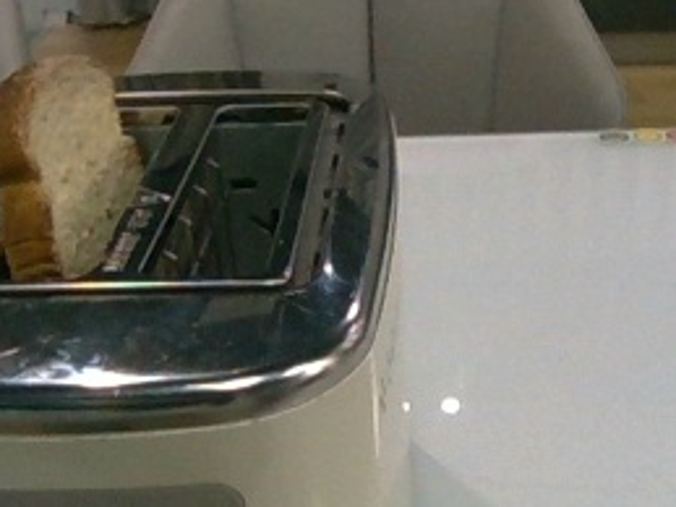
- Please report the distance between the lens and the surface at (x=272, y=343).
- 269 millimeters
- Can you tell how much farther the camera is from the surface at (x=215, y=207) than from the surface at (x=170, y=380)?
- 149 millimeters
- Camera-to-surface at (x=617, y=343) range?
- 598 millimeters
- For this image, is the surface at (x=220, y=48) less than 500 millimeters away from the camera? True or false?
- false
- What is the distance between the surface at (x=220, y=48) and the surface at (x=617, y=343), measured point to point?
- 569 millimeters
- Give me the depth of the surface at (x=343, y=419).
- 280 millimeters
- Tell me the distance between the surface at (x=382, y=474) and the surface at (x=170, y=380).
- 90 millimeters
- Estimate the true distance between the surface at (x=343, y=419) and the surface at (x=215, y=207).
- 151 millimeters
